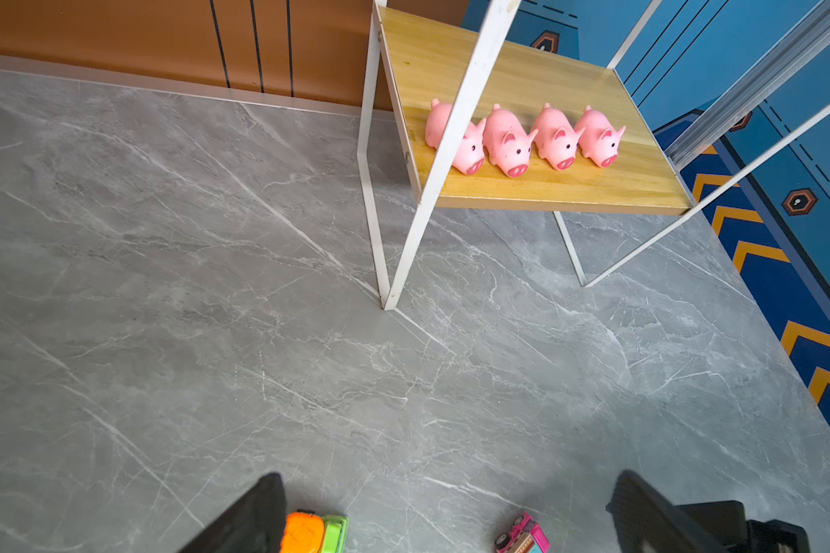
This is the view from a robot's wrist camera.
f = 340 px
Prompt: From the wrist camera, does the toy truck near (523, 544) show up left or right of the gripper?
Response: right

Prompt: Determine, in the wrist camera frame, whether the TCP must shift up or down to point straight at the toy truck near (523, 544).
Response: down

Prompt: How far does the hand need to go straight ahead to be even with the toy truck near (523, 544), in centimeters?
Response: 10.2 cm

